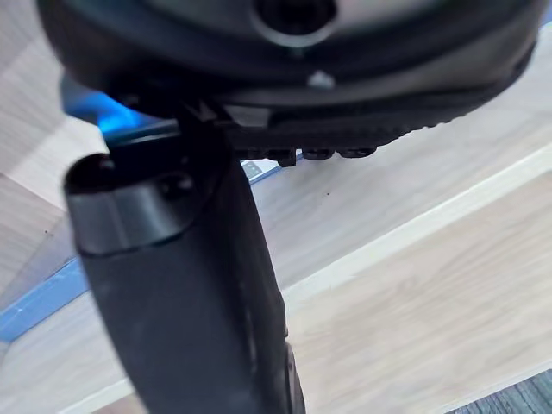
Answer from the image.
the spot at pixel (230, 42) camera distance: 39 mm
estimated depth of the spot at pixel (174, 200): 42 mm
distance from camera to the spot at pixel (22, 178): 460 mm
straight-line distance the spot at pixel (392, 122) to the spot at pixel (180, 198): 46 mm
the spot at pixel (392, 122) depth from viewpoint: 56 mm
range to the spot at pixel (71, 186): 43 mm
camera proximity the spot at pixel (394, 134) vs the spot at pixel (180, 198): The spot at pixel (180, 198)
